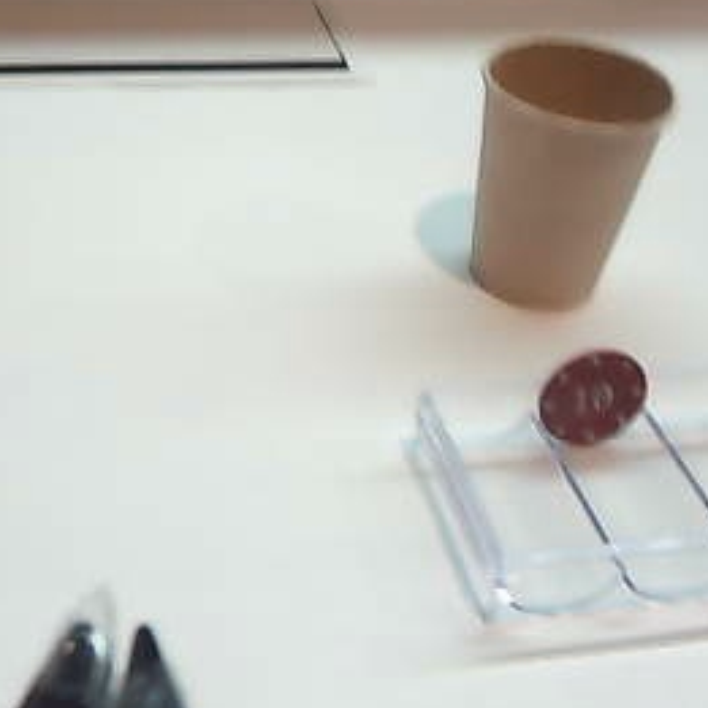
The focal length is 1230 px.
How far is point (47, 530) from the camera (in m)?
0.384
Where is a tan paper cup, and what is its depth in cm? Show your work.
Position in the image: (538, 204)
Endpoints: (563, 306), (580, 44)
Apparent size = sqrt((580 - 563)**2 + (306 - 44)**2) = 263 px
Physical size ~ 10.7 cm
Distance = focal length * physical size / apparent size = 1230 * 10.7 / 263 = 50.0 cm
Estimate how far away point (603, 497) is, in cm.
41.0
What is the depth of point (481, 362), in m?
0.468
